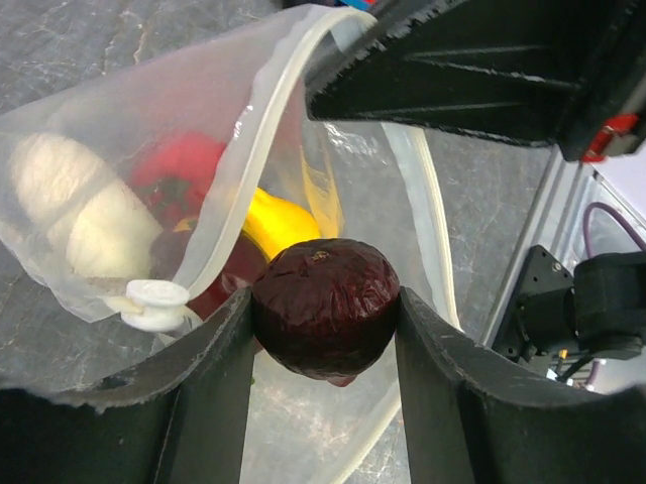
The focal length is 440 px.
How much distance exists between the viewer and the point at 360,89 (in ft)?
0.444

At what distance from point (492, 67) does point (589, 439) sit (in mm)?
110

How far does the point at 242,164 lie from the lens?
12.1 centimetres

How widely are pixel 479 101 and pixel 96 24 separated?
370 mm

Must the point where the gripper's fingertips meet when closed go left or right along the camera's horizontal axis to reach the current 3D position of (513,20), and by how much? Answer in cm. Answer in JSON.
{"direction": "right", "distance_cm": 4.9}

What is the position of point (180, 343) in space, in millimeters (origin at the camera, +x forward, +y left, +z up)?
(96, 31, -22)

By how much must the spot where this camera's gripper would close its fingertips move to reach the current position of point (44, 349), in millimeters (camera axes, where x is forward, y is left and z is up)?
(140, 185, -52)

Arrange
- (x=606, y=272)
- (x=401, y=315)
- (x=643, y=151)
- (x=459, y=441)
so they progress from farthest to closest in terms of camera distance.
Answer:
(x=643, y=151), (x=606, y=272), (x=401, y=315), (x=459, y=441)

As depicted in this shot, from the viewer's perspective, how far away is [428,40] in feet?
0.393

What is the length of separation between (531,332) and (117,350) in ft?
1.283

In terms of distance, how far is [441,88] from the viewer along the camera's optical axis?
0.438 ft

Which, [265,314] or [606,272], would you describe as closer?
[265,314]

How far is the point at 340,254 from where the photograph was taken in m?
0.137

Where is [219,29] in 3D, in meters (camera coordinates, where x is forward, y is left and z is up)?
(0.429, 0.102, 0.209)

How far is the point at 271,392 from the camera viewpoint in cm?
34.3

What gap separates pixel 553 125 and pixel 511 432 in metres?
0.114

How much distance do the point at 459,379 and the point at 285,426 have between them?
29.6 cm

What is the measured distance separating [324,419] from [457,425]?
0.306 meters

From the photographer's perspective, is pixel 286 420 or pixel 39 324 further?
pixel 286 420

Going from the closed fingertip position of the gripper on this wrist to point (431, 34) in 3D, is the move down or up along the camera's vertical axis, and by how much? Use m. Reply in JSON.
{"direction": "up", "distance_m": 0.076}

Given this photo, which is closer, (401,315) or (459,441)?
(459,441)

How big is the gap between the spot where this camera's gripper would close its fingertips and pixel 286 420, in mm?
228

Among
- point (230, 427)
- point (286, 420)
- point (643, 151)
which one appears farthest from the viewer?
point (643, 151)

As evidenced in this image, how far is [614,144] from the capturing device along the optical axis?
124 mm

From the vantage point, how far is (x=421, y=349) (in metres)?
0.098

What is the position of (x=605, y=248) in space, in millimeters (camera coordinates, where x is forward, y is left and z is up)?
(591, -391, -9)

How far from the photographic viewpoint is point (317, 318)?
0.125m
